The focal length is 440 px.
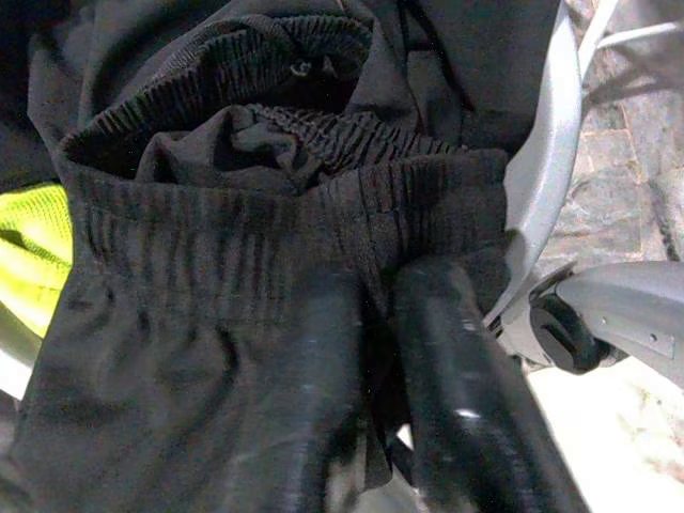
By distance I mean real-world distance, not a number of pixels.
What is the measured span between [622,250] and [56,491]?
0.881 m

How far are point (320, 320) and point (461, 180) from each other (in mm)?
60

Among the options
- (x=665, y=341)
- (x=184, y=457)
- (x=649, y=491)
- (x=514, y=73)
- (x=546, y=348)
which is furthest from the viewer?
(x=649, y=491)

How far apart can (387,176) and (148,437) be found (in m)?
0.092

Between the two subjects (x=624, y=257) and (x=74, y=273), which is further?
(x=624, y=257)

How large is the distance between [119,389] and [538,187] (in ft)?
0.581

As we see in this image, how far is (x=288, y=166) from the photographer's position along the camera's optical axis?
0.432 ft

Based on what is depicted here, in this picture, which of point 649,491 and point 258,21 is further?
point 649,491

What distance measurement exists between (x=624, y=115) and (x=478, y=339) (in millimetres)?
929

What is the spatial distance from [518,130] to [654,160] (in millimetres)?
776

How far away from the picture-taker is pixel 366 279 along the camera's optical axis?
9.6 cm

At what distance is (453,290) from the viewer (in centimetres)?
7.6

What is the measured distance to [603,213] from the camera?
0.779 m

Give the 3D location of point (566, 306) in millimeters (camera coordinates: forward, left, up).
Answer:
(416, -214, -46)

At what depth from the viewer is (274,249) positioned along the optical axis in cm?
10.7

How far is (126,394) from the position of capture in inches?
4.63

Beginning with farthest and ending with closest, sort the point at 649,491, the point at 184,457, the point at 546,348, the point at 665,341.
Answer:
1. the point at 649,491
2. the point at 546,348
3. the point at 665,341
4. the point at 184,457

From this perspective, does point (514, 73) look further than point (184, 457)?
Yes

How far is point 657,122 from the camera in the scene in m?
0.795

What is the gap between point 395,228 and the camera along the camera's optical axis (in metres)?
0.098

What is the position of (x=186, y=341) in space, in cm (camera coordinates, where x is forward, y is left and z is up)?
(11.6, 4.2, -2.2)

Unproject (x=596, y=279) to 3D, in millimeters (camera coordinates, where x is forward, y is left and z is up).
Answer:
(383, -224, -19)

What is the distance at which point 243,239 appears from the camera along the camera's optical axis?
107 millimetres
